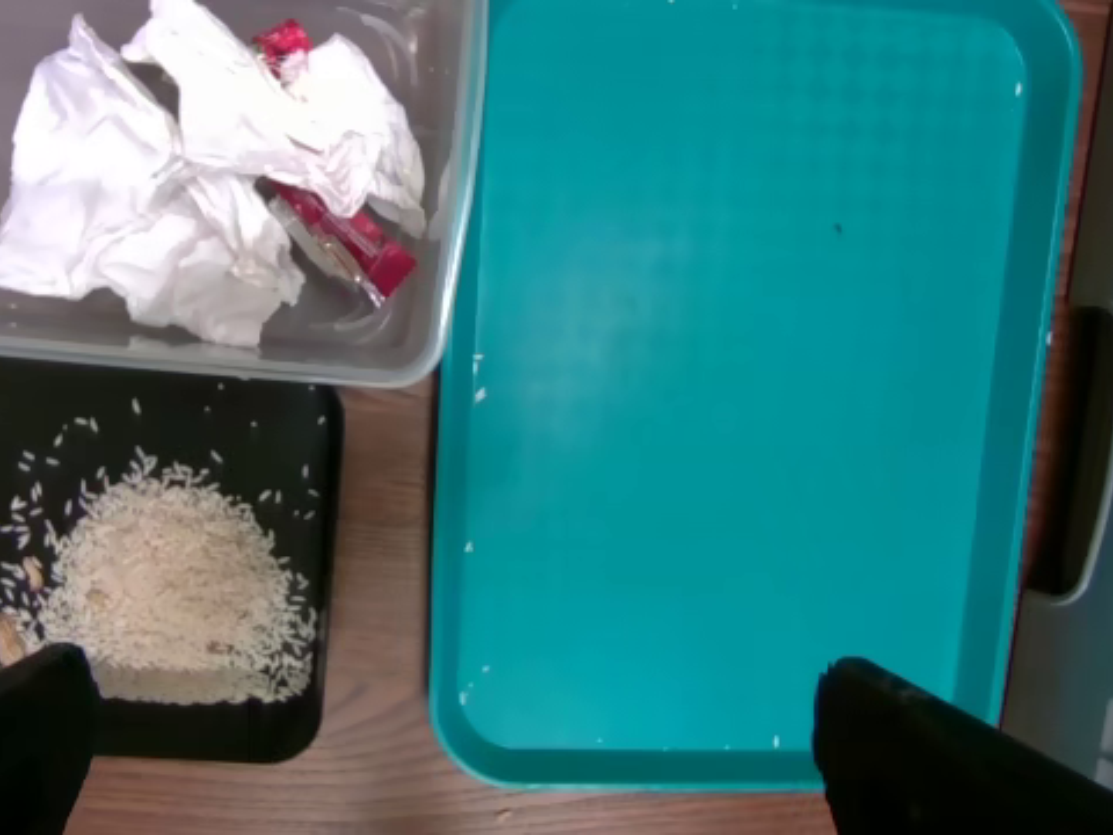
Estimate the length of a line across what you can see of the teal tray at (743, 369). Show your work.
Real size ~ 30.4 cm
Edges: (440, 378), (1038, 404)
Size in the image = sqrt((1038 - 440)**2 + (404 - 378)**2) = 599 px
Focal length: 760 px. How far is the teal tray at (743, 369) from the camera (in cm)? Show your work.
Depth = focal length * real size / size in the image = 760 * 30.4 / 599 = 38.6 cm
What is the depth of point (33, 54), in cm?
33.8
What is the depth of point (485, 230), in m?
0.366
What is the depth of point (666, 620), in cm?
39.5
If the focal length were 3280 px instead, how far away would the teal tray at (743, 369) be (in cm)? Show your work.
Depth = focal length * real size / size in the image = 3280 * 30.4 / 599 = 166.5 cm
